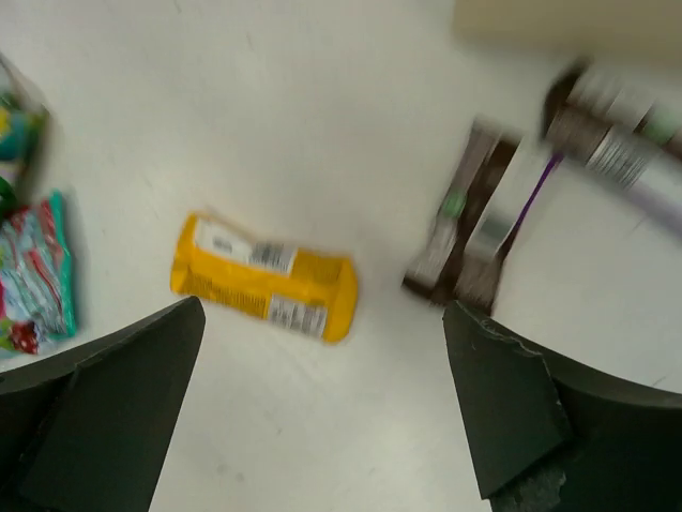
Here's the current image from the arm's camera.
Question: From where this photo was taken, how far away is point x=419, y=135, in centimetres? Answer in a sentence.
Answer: The z-distance from the camera to point x=419, y=135 is 31.6 centimetres.

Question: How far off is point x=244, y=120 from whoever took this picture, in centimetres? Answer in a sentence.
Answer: Point x=244, y=120 has a depth from the camera of 33.6 centimetres.

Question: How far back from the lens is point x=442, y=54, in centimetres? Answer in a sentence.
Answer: Point x=442, y=54 appears at a camera distance of 31.7 centimetres.

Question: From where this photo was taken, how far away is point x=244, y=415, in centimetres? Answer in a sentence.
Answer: As far as I can tell, point x=244, y=415 is 32.2 centimetres from the camera.

